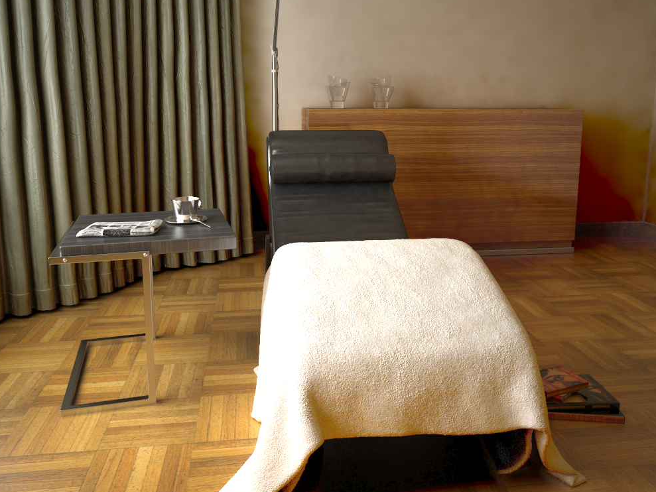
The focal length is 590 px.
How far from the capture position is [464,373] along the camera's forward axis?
1401 millimetres

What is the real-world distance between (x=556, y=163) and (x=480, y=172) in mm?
487

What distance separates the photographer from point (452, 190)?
348cm

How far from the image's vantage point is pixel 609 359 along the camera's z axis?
2210mm

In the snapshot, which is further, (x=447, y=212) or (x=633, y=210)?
(x=633, y=210)

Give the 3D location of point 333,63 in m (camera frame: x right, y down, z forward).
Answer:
(0.04, -1.16, 3.64)

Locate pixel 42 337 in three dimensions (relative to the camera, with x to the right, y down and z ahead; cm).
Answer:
(-115, 36, 240)

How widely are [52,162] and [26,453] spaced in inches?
53.6

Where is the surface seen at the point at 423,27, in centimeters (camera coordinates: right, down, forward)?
(61, -140, 366)

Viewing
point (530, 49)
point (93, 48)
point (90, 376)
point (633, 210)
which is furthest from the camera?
point (633, 210)

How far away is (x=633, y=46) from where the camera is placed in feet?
12.7

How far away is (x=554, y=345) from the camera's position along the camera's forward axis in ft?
7.65

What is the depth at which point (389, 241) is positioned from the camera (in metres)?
1.83

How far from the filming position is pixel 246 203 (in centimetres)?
352

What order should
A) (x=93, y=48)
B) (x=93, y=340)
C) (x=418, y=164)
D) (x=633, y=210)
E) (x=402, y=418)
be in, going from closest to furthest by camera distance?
(x=402, y=418) → (x=93, y=340) → (x=93, y=48) → (x=418, y=164) → (x=633, y=210)

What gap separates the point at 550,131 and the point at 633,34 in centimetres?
111

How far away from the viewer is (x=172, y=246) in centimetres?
181

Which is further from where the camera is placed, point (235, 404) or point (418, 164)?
point (418, 164)

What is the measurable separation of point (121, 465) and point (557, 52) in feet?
11.7

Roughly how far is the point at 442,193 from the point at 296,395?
2362mm

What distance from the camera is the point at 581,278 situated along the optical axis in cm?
317

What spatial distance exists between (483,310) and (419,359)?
24 centimetres

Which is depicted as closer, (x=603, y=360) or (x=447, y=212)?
(x=603, y=360)
